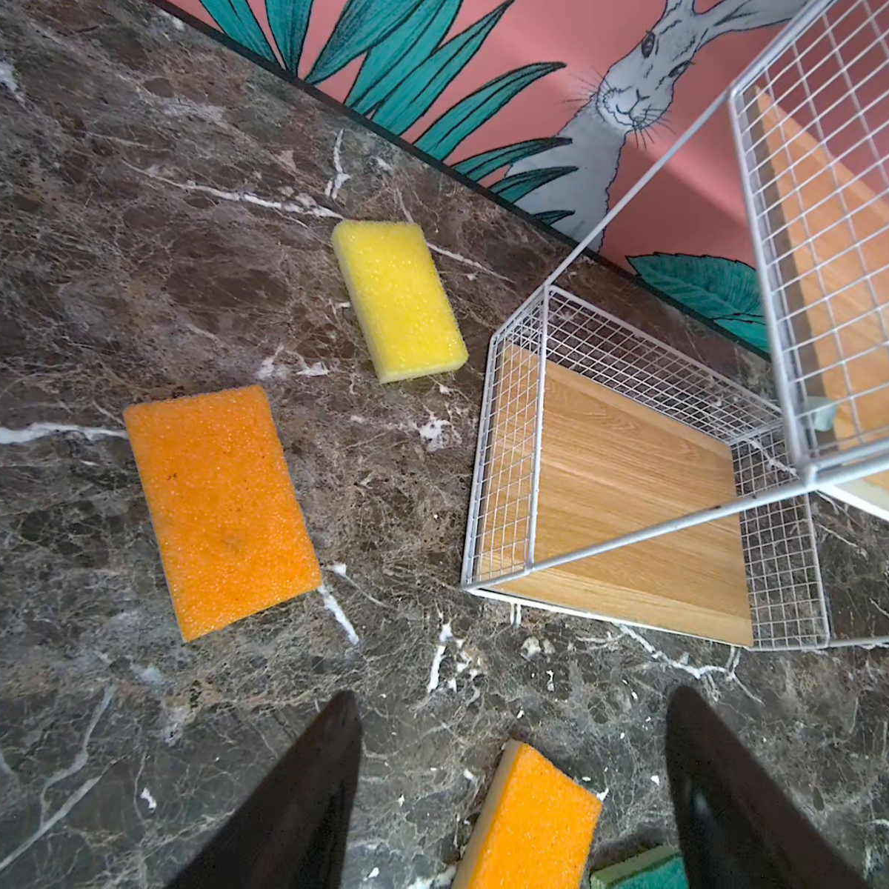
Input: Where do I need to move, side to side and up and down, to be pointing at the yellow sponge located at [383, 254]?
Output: Pointing the fingers straight at the yellow sponge located at [383, 254] calls for a shift of 95 mm left and 30 mm up.
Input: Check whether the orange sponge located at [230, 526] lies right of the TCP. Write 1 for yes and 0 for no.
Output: 0
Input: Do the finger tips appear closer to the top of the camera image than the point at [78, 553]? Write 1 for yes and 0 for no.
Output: 0.
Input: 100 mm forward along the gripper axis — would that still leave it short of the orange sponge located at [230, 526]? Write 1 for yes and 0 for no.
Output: 1
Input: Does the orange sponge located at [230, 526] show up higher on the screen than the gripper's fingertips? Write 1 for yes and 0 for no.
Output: 1.
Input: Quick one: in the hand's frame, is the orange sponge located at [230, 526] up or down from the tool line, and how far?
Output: The gripper's vertical error to the orange sponge located at [230, 526], expressed in its own frame, is 73 mm down.
